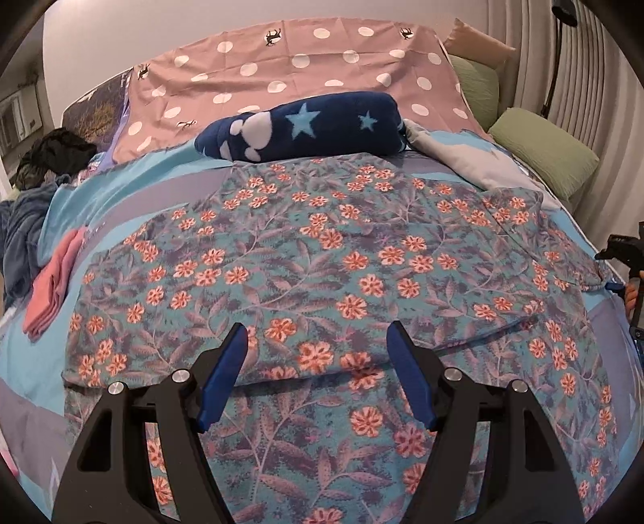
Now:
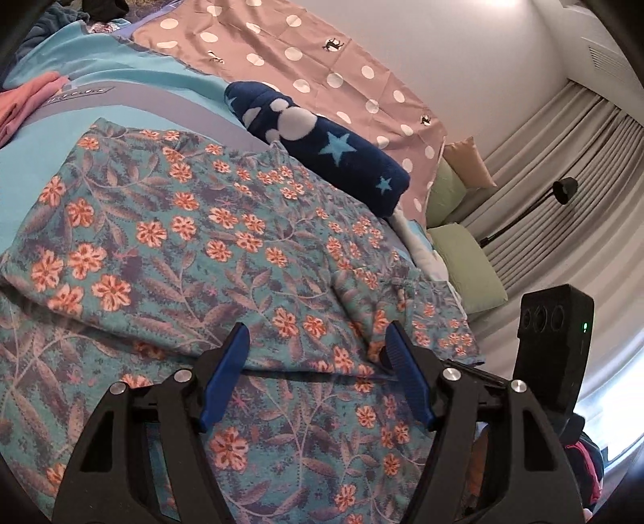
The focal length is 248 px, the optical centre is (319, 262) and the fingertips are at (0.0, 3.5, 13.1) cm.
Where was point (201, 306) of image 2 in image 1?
[168, 350]
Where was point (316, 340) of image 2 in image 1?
[278, 344]
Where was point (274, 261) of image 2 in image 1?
[234, 281]
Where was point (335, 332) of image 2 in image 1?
[309, 326]
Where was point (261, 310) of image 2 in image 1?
[217, 335]
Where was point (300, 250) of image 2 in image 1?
[266, 254]
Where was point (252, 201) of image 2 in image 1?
[209, 238]
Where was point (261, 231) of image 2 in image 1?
[220, 259]
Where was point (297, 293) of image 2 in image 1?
[259, 301]
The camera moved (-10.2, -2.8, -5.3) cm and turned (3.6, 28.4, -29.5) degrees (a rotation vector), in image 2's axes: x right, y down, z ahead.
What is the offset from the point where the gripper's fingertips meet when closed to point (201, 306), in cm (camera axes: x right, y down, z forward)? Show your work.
In image 1: (168, 350)
Lens distortion: too large to triangulate
Depth ≈ 11.7 cm
Right of the camera ≈ -6.1 cm
Down from the camera ≈ 2.2 cm
Offset = (right, down, depth) - fingertips = (-6.1, 2.2, 11.7) - (0.0, 3.5, 13.1) = (-6.1, -1.3, -1.4) cm
Would the fingertips close on that exact spot? no
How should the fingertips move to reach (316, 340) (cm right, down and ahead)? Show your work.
In image 1: (278, 344)
Lens distortion: small
Without the rotation = (278, 344) rotated by (-3.6, -28.4, 29.5) degrees = (72, 309)
Shift in x = 72 - 316 = -244 px
Pixels from centre = 72 - 319 = -247 px
Depth = (focal length * move right - pixels from centre * move ahead) / shift = (248 * (-10.2) - (-247) * (-5.3)) / (-244) = (-2529.6 - 1309.1) / (-244) = -3838.7 / (-244) = 15.7 cm
Right of the camera = (x - centre x) * depth / focal length = (316 - 319) * 15.7 / 248 = -0.2 cm
Down from the camera = (y - centre y) * depth / focal length = (340 - 262) * 15.7 / 248 = 4.9 cm
Offset = (right, down, depth) - fingertips = (-0.2, 4.9, 15.7) - (0.0, 3.5, 13.1) = (-0.2, 1.4, 2.6) cm
Would the fingertips close on that exact spot? no
